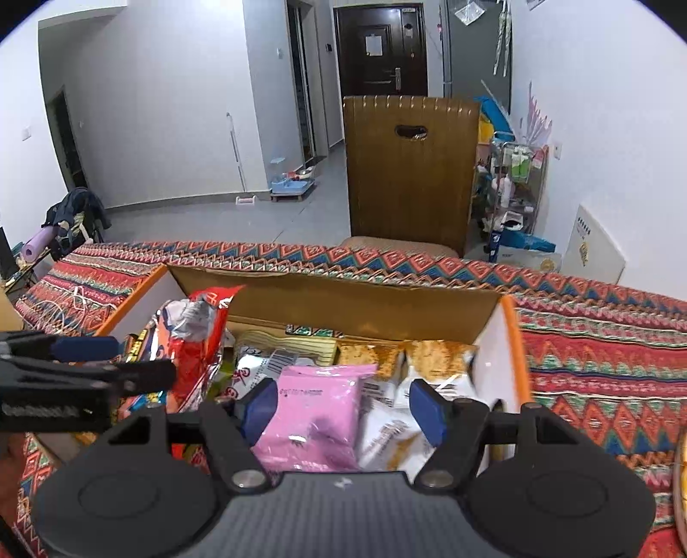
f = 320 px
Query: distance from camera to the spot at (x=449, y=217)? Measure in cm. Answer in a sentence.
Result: The spot at (x=449, y=217) is at a depth of 87.2 cm.
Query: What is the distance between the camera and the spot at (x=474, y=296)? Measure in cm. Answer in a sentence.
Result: The depth of the spot at (x=474, y=296) is 22.7 cm.
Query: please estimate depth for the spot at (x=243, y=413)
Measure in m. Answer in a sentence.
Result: The spot at (x=243, y=413) sits 0.096 m from the camera.
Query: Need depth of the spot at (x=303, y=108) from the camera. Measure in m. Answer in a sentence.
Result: Looking through the camera, the spot at (x=303, y=108) is about 2.882 m away.
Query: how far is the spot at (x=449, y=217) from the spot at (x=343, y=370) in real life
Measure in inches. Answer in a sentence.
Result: The spot at (x=343, y=370) and the spot at (x=449, y=217) sit about 30.9 in from each other.
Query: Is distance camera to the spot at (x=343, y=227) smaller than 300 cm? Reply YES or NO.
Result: YES
